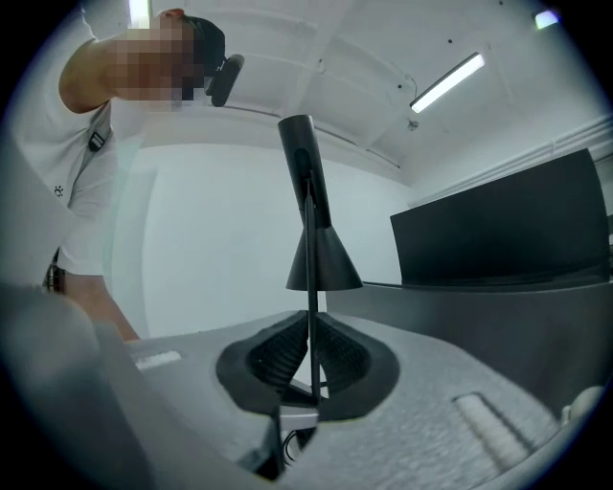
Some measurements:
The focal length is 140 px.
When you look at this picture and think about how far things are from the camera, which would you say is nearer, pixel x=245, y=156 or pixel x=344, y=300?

pixel x=344, y=300

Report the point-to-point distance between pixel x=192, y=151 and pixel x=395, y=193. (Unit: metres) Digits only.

3.21

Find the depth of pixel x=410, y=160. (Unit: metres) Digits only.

2.67

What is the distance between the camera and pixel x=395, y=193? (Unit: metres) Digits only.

2.42

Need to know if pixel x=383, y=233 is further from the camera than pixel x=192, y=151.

yes

